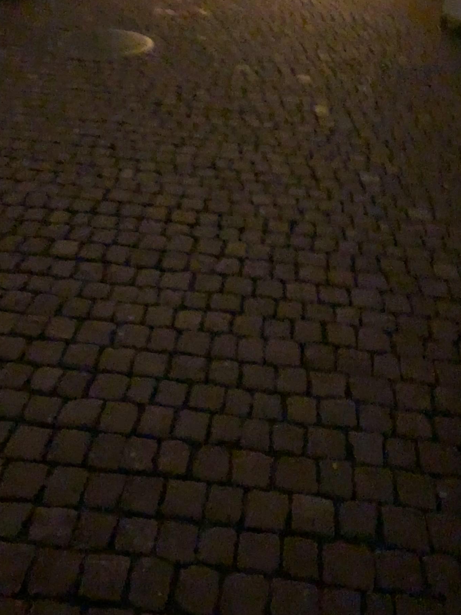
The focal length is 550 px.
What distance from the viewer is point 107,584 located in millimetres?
1196

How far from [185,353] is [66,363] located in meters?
0.36

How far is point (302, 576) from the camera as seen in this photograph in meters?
1.23

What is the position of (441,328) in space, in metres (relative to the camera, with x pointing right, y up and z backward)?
(0.74, -0.07, -1.91)

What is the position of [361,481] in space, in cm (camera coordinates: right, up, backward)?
(34, -45, -142)

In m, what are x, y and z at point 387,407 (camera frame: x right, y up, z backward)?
(0.46, -0.30, -1.62)

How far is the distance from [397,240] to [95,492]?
5.11 feet

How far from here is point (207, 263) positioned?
2049 millimetres

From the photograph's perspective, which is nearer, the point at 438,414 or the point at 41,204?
the point at 438,414

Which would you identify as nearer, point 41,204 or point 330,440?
point 330,440

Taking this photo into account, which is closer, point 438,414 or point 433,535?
point 433,535

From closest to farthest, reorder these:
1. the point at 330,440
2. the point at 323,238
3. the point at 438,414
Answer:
1. the point at 330,440
2. the point at 438,414
3. the point at 323,238

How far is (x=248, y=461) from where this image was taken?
144 cm

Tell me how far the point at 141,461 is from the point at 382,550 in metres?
0.63

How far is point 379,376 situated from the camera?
1.71 metres

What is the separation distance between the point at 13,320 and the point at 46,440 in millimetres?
528

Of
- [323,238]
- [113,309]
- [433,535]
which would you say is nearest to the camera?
[433,535]

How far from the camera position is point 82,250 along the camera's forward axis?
2.09m

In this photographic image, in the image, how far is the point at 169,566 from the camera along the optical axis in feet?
4.06

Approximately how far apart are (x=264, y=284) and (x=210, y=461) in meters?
0.73

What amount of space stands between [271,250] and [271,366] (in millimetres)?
580

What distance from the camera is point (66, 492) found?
53.2 inches

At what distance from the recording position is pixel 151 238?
2163 millimetres
